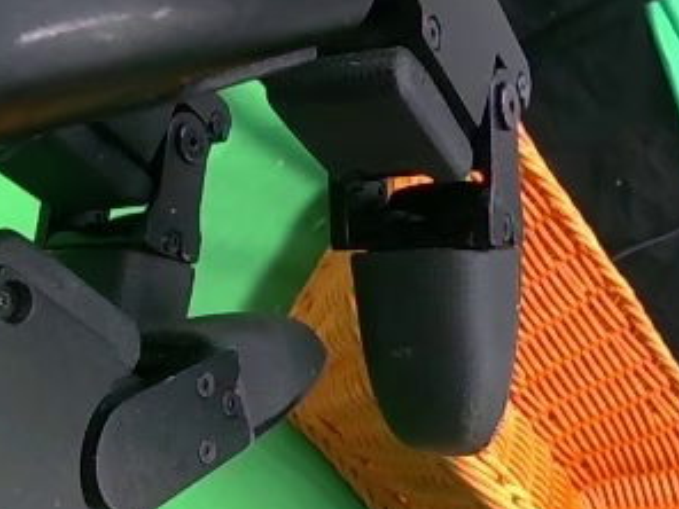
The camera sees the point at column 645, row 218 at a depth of 85.2 cm.
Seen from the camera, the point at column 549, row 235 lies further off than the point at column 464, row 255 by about 29.8 cm.
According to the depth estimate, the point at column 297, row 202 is 40.6 cm from the camera.
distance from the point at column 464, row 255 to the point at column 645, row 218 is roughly 75.8 cm
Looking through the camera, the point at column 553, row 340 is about 46.6 cm away.
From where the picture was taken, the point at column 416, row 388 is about 15.4 cm away.
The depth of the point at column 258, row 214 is 38.3 cm.
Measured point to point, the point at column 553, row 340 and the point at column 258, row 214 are 17.9 cm apart.
